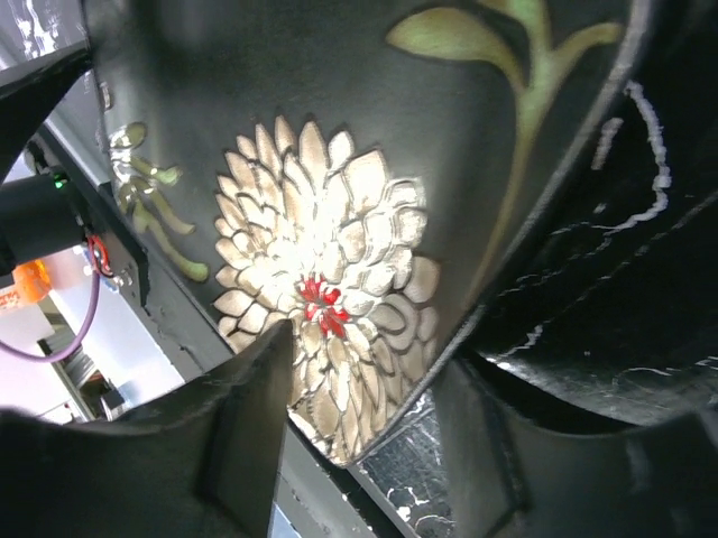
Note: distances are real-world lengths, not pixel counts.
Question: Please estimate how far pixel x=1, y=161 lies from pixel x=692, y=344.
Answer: ~219 millimeters

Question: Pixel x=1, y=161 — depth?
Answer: ~156 millimeters

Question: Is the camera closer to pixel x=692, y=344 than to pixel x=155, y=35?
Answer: yes

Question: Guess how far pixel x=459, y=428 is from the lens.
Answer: ~95 millimeters

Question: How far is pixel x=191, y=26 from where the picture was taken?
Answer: ~155 millimeters

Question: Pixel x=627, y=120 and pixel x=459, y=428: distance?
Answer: ~73 millimeters

